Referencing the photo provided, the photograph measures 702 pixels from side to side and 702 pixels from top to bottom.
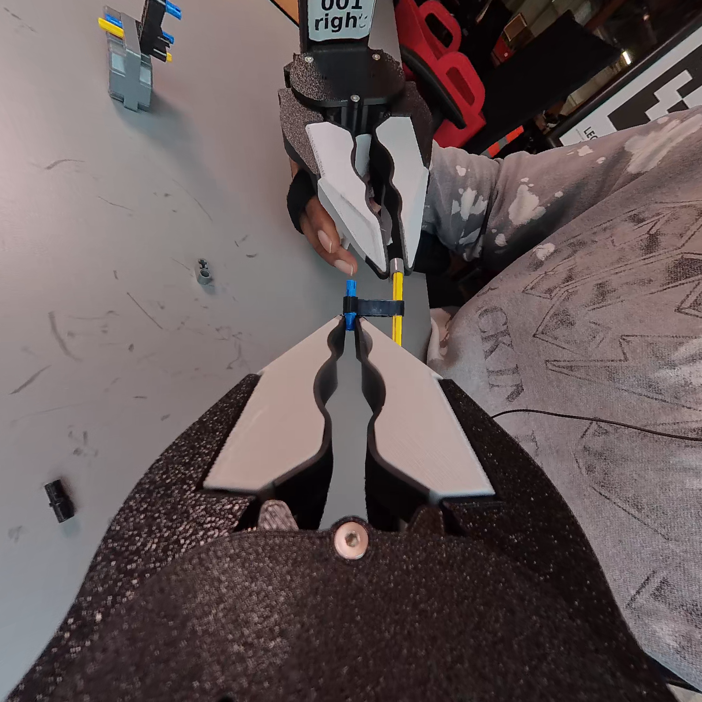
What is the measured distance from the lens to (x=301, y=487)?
6.9cm

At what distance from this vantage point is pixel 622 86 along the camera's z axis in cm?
51.4

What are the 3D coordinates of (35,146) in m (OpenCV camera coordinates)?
(-0.180, -0.117, 0.168)

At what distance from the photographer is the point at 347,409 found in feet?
0.730

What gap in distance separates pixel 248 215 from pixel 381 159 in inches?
4.79

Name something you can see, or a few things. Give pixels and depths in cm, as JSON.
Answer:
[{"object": "scuffed grey table", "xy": [114, 265], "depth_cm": 16.7}, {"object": "small grey plastic connector", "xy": [396, 263], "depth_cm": 15.3}, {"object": "loose grey bush", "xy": [204, 272], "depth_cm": 19.3}, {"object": "black connector", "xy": [59, 500], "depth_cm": 11.6}, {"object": "flat black plastic beam", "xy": [374, 308], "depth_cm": 15.0}, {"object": "thin yellow plastic axle", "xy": [398, 285], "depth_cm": 15.3}]

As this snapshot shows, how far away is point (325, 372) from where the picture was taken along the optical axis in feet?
0.330

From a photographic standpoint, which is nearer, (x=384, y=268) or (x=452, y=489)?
(x=452, y=489)

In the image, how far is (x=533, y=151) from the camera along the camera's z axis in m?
2.512

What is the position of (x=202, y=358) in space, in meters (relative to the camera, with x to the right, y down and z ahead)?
(-0.088, 0.004, 0.176)

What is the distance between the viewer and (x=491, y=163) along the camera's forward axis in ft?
1.166

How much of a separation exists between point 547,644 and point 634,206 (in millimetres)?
336

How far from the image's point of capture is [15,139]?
16.3 cm

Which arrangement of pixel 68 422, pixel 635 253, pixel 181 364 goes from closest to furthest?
pixel 68 422, pixel 181 364, pixel 635 253

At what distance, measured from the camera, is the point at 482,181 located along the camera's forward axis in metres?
0.346

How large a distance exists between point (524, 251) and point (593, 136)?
0.405 meters

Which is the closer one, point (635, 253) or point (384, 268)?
point (384, 268)

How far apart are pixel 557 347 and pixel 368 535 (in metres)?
0.241
